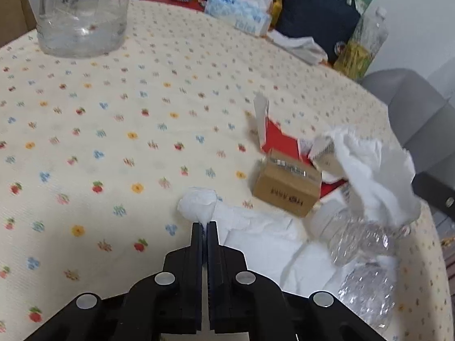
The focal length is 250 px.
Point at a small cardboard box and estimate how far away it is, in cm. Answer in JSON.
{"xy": [288, 184], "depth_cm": 16.7}
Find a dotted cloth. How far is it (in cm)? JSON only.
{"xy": [33, 186], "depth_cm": 13.4}
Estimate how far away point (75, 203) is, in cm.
13.8
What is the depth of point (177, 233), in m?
0.15
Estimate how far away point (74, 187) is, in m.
0.14
